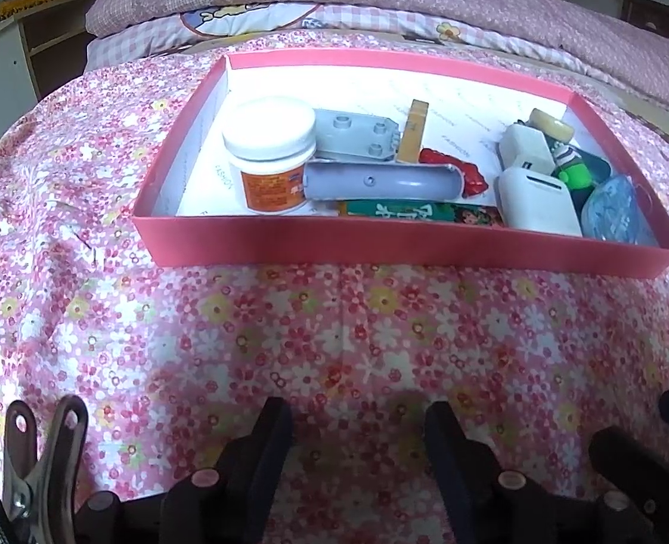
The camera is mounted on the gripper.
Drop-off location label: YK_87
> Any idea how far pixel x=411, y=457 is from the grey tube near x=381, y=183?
11.7 cm
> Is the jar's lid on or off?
The jar's lid is on.
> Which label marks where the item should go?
It should go to YK_87.
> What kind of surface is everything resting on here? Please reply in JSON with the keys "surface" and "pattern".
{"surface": "fabric cover", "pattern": "pink floral"}
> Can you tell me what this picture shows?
A shallow pink box holding a jar and other small items sits on flowery fabric, with dark gripper parts in the foreground.
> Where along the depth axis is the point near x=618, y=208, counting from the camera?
16.3 cm
